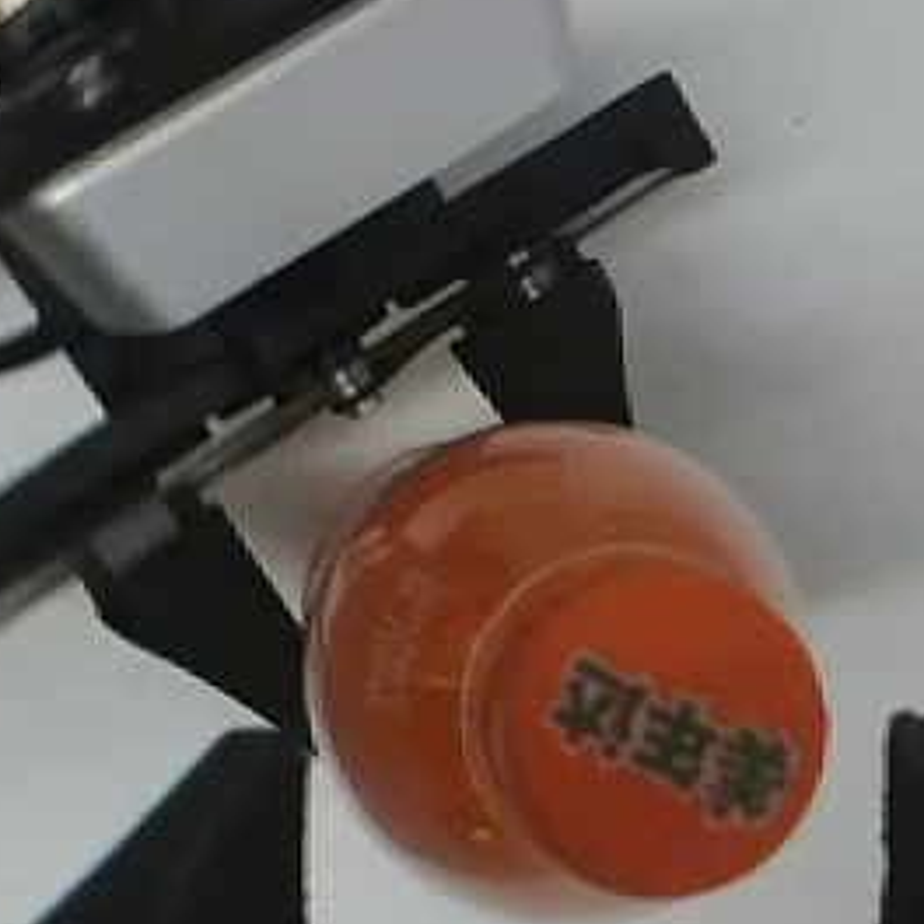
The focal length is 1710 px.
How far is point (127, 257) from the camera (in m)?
0.203
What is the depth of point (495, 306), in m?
0.292
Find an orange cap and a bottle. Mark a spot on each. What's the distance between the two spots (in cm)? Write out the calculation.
Orange cap: at (652, 708), depth ≈ 14.8 cm
Bottle: at (558, 663), depth ≈ 14.7 cm
Difference in the image plane ≈ 0.9 cm
Depth difference = 14.8 − 14.7 = 0.1 cm
Distance = √(difference in the image plane² + depth difference²) = √(0.9² + 0.1²) = 0.9 cm
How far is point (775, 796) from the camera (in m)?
0.149
